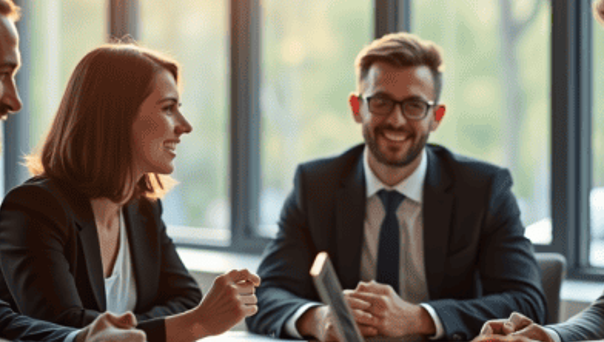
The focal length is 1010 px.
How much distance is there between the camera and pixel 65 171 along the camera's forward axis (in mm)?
2625

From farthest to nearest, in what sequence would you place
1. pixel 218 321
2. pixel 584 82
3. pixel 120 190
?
pixel 584 82 → pixel 120 190 → pixel 218 321

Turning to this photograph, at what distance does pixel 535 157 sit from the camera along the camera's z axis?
4.14 metres

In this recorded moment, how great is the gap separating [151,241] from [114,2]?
118 inches

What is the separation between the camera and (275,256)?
3004 mm

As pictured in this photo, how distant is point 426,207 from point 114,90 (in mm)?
963

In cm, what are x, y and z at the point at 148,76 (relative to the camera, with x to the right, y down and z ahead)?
(-41, -25, 274)

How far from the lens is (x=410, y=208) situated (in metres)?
3.06

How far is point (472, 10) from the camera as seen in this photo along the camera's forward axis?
14.3ft

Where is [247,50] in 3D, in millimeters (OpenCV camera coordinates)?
(-274, -610, 5128)

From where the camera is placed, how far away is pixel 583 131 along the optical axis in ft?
13.1

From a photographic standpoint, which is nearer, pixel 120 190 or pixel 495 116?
pixel 120 190

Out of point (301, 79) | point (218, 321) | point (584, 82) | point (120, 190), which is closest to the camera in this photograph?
point (218, 321)

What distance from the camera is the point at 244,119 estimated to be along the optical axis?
516 cm

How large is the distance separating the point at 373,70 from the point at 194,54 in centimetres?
241

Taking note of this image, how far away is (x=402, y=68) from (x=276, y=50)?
209 centimetres

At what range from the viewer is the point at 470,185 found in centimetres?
303

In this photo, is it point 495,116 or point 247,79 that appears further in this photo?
point 247,79

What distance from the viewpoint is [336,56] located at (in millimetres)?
4997

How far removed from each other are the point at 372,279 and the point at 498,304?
0.46 metres

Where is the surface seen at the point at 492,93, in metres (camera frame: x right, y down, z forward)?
(0.82, -0.34, 4.32)

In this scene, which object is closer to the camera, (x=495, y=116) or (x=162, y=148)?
(x=162, y=148)

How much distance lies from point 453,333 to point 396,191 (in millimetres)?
660
